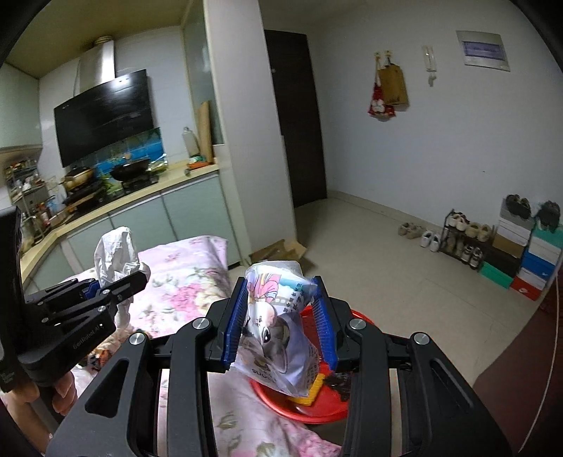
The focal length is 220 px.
Work out how far the snack wrapper at pixel (278, 327) is from the camera's viewpoint. Use cm. No need to be exact. Say it as you would aloud. -> ten centimetres
How far is the snack wrapper at pixel (278, 327) to the red basket at pixel (335, 405) (cm)? No need to be exact. Say it as you would aloud. -> thirty-nine centimetres
How far into the scene is point (265, 216), counting from the camera (cm)? No need to be exact. Say it as you would aloud. -> one hundred twenty-five centimetres
Give the depth of point (259, 146) relative to the camera. Use cm. No need to be exact. Say it as you would aloud. -> one hundred eight centimetres
What is the distance between the camera and the red basket at pixel (335, 405) (cm)? No need to be exact. Say it as you would aloud. -> thirty-two centimetres
Can you tell how far point (224, 159) is from the camera (cm)? No need to be exact. Say it as you would aloud. -> one hundred ten centimetres
dist point (403, 118) to point (379, 211) (cm)? No need to be exact. Say it as you would aloud. -> ninety-six centimetres
